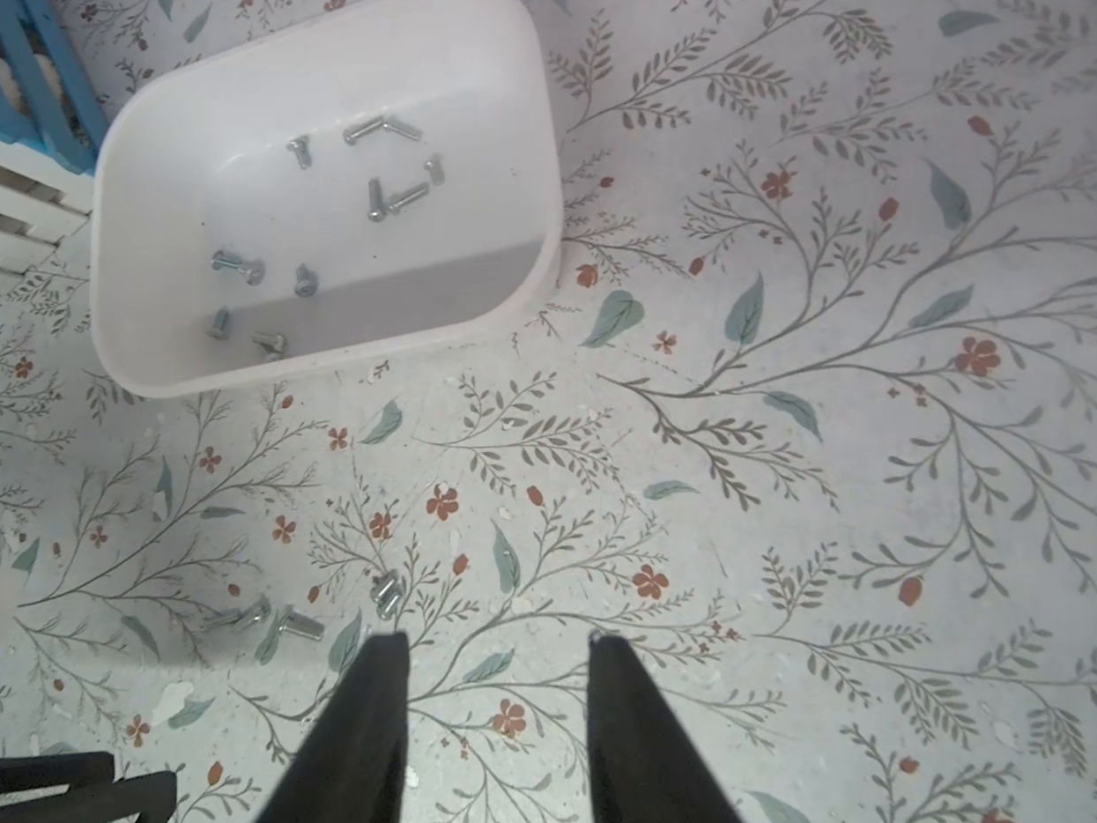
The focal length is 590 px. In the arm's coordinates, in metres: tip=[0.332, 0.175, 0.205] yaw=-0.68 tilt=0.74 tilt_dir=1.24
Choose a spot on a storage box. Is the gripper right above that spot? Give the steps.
Storage box: at (153, 184)
Going straight down, the gripper lands at: (621, 547)
Offset right in the picture ≈ -0.254 m
Offset up in the picture ≈ 0.183 m
Picture right, in the arm's axes = (cos(yaw), sin(yaw)) = (cos(-0.68), sin(-0.68)) = (0.778, -0.629)
Picture up, in the arm's axes = (-sin(yaw), cos(yaw)) = (0.629, 0.778)
Move = offset right × picture right + offset up × picture up = -0.254 × (0.778, -0.629) + 0.183 × (0.629, 0.778) = (-0.083, 0.302) m
Goal = tip + move = (0.332, 0.175) + (-0.083, 0.302) = (0.249, 0.477) m
Distance to move = √((-0.083)² + 0.302²) = 0.313 m
Lined up (within 0.02 m)? 0.313 ≥ 0.02, so no
